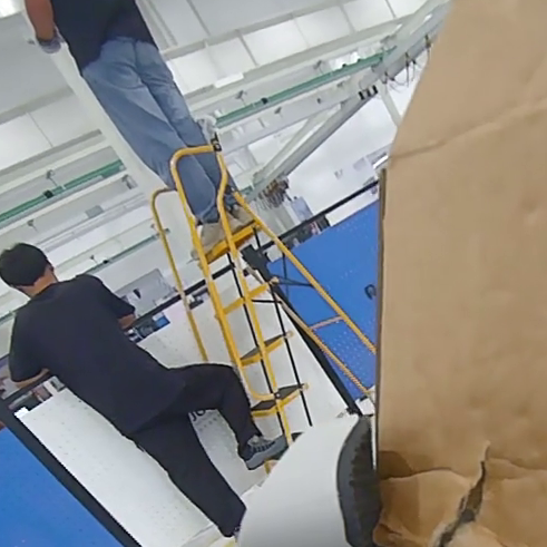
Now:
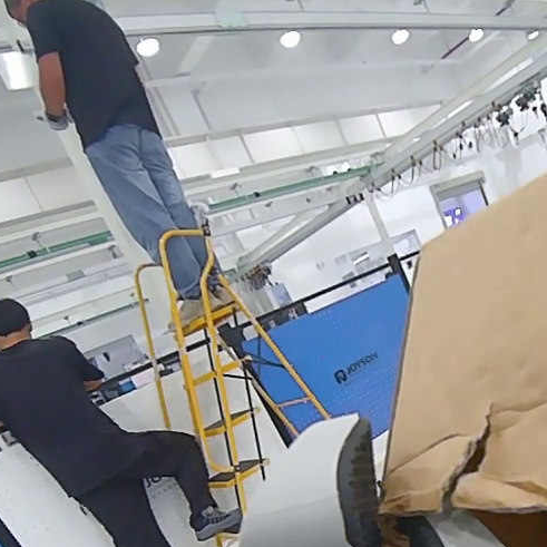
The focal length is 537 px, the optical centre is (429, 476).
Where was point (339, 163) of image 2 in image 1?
[348, 53]
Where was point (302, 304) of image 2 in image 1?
[323, 217]
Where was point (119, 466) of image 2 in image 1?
[164, 403]
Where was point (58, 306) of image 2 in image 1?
[83, 246]
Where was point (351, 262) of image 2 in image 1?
[370, 166]
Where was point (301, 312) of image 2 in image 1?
[323, 226]
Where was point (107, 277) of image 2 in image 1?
[126, 210]
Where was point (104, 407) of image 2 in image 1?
[141, 343]
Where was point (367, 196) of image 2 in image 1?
[381, 88]
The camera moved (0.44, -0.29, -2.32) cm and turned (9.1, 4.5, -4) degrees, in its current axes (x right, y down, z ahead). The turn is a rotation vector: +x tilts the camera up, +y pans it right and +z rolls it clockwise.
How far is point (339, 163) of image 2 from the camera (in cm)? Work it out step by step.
Same point in image 1: (348, 53)
Lens distortion: too large to triangulate
Depth by eye ≈ 613.0 cm
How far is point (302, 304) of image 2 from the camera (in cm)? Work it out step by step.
Same point in image 1: (323, 217)
Lens distortion: small
Without the rotation = (323, 217) rotated by (-9.1, -4.5, 4) degrees = (301, 304)
Parallax in x = 301 − 302 = -1 px, too small to triangulate
Depth by eye ≈ 334.1 cm
